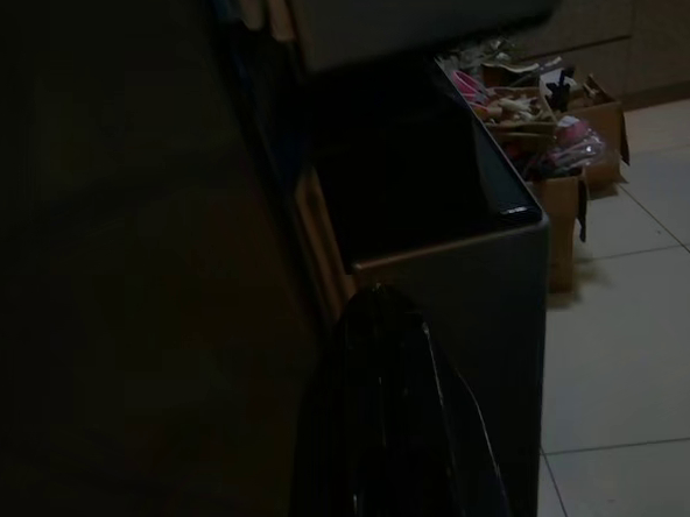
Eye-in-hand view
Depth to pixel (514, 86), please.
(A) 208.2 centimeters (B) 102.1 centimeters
(B) 102.1 centimeters

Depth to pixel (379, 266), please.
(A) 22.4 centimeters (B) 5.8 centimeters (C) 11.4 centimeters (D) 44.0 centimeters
(C) 11.4 centimeters

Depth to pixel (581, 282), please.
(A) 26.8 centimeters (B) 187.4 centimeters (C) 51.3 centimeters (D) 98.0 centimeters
(D) 98.0 centimeters

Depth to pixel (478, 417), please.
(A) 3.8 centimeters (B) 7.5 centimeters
(B) 7.5 centimeters

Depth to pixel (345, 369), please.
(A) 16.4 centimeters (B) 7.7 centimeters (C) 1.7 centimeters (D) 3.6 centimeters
(B) 7.7 centimeters

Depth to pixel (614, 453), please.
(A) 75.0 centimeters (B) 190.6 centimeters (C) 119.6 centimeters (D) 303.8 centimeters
(A) 75.0 centimeters

